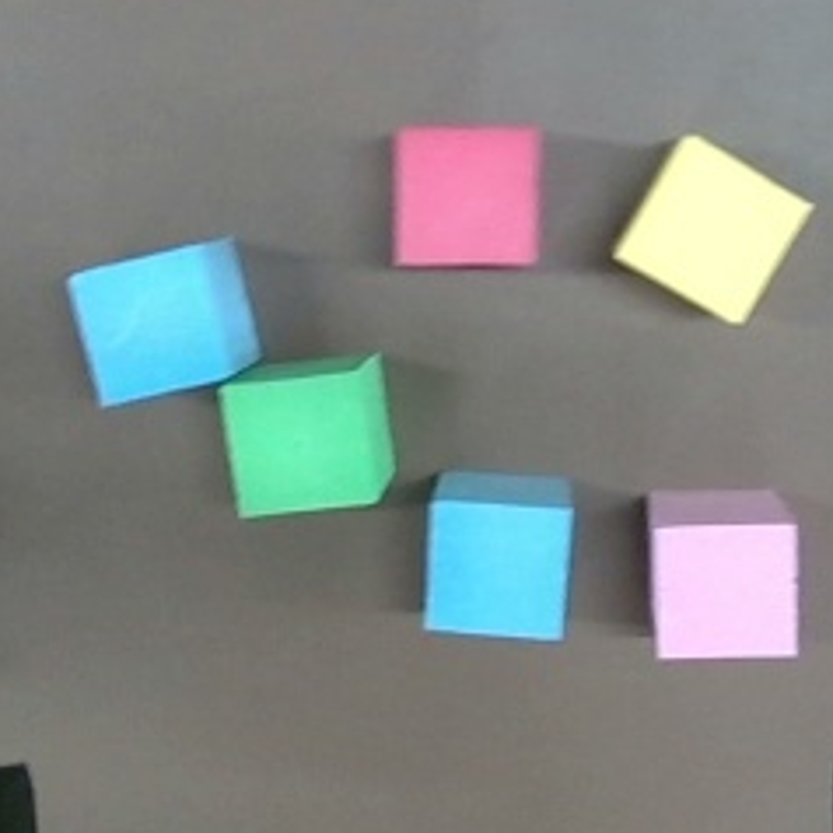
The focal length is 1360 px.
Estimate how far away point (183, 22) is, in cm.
63.9
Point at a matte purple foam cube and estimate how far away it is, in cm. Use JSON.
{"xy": [722, 547], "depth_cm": 59.5}
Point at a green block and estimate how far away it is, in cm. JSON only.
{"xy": [302, 425], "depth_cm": 59.7}
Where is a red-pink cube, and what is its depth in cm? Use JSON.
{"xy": [467, 180], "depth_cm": 58.4}
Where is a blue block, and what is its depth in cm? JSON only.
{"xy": [162, 320], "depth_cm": 59.2}
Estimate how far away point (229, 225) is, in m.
0.649
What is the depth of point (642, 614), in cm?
65.9
